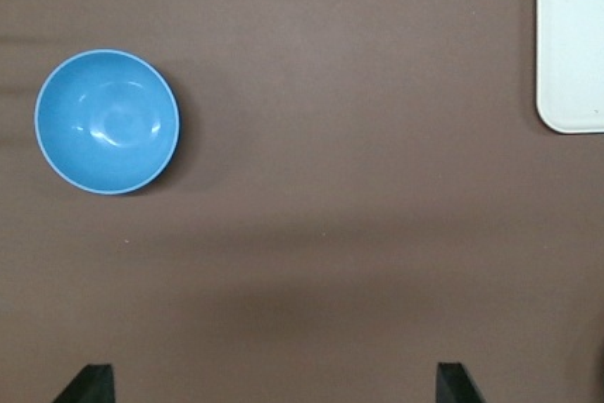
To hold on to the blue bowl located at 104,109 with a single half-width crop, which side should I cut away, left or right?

right

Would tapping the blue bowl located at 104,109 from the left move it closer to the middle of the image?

yes

